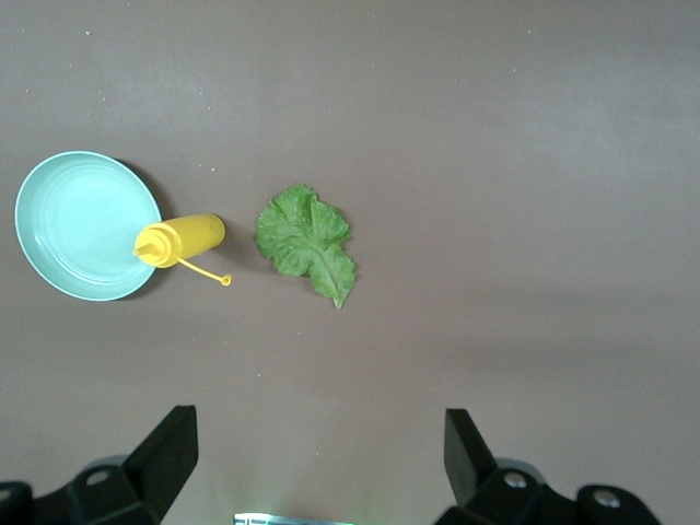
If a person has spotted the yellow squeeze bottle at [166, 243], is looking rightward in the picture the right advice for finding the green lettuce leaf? yes
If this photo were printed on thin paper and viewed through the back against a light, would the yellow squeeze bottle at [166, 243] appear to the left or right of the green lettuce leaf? right
